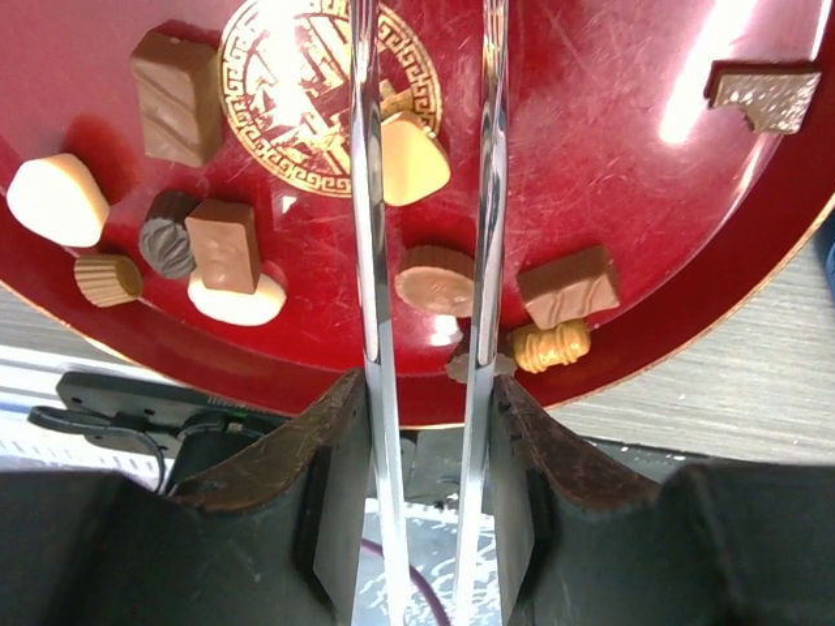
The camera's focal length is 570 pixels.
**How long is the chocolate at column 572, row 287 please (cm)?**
3.5 cm

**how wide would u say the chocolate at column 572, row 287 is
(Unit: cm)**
2.3 cm

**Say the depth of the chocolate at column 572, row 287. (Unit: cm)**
20.6 cm

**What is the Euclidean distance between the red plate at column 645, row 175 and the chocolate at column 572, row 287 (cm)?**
4.6 cm

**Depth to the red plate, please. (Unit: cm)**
18.6 cm

